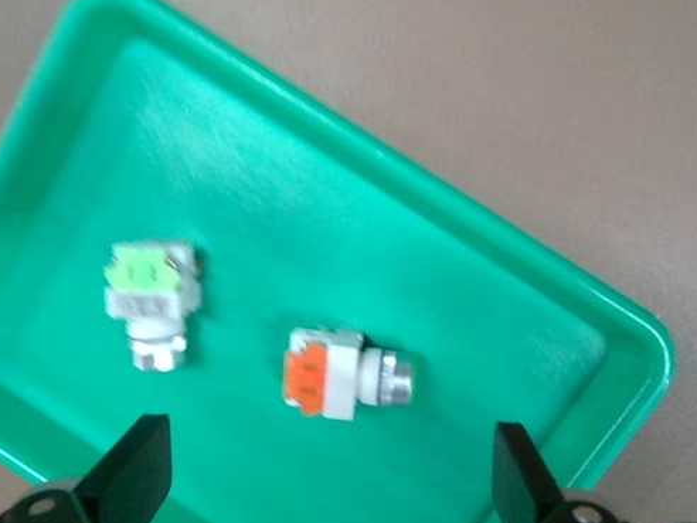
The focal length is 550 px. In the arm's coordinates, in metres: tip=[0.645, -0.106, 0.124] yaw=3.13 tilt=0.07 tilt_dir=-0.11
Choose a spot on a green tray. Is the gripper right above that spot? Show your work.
Green tray: pixel (146, 132)
Spot straight below the gripper: (361, 356)
Gap right in the picture ≈ -0.112 m
Gap up in the picture ≈ 0.113 m
Picture right, in the arm's axes = (cos(yaw), sin(yaw)) = (cos(3.13), sin(3.13)) = (-1.000, 0.012)
Picture up, in the arm's axes = (-sin(yaw), cos(yaw)) = (-0.012, -1.000)
Move = gap right × picture right + gap up × picture up = -0.112 × (-1.000, 0.012) + 0.113 × (-0.012, -1.000) = (0.111, -0.114) m
Goal = tip + move = (0.645, -0.106) + (0.111, -0.114) = (0.756, -0.220) m
Length of the move = √(0.111² + (-0.114)²) = 0.159 m
Lined up (within 0.02 m)? 0.159 ≥ 0.02, so no
